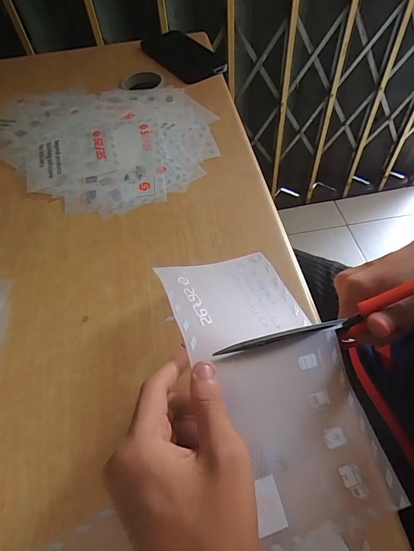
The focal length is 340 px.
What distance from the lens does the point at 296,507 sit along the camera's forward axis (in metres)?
0.212

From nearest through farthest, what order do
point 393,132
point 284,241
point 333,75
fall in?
point 284,241 → point 333,75 → point 393,132

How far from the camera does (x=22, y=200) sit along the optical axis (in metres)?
0.380

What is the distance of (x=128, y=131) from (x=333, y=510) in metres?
0.430

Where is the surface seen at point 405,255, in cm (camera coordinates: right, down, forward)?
(16.9, -1.8, 28.9)

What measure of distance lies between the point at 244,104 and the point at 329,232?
1.910 ft

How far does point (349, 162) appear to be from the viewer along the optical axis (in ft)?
4.222

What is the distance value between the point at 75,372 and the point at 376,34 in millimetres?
1115

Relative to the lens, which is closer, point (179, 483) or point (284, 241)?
point (179, 483)

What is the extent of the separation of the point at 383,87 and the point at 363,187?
0.465 metres

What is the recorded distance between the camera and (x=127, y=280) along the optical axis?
0.317 metres

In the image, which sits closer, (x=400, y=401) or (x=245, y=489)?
(x=245, y=489)

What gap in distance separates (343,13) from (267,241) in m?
0.874

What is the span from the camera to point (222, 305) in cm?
27.1

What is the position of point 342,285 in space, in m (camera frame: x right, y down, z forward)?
(0.118, 0.009, 0.297)

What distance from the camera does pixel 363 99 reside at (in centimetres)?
105.3

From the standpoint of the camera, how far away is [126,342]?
28.2cm

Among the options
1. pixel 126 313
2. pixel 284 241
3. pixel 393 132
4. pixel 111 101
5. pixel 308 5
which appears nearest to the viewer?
pixel 126 313

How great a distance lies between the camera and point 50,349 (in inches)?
11.12

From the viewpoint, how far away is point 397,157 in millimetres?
1294

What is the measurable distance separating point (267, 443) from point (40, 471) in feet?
0.501

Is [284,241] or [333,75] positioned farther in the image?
[333,75]

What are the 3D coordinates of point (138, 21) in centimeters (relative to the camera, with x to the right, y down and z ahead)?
(-16.4, -61.2, 80.9)
